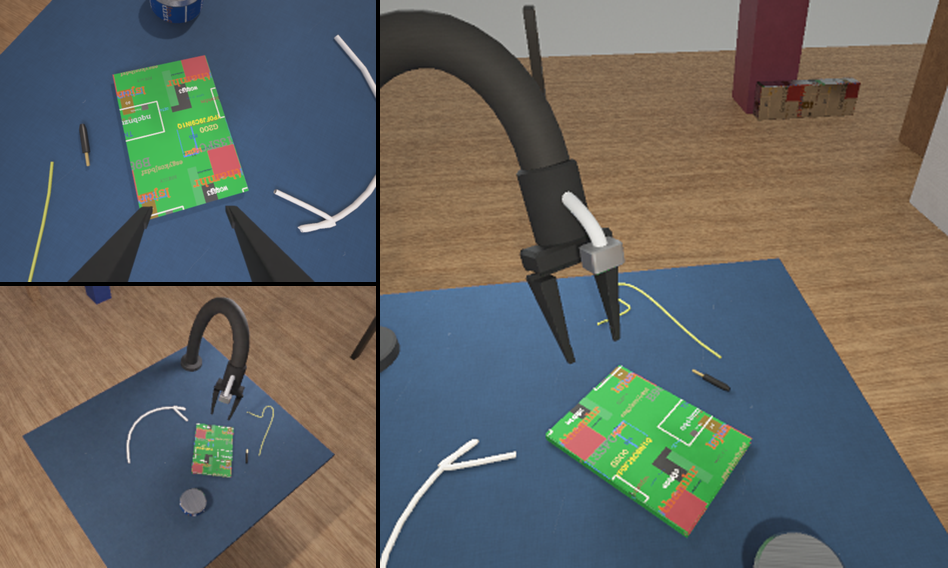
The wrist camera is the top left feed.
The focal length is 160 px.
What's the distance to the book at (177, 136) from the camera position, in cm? Approximately 21.6 centimetres.
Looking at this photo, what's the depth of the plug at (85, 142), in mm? Approximately 211 millimetres.
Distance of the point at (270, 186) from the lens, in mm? Approximately 218 millimetres.
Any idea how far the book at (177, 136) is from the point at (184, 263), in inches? Approximately 6.1 inches.
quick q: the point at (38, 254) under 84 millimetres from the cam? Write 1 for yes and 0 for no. 0
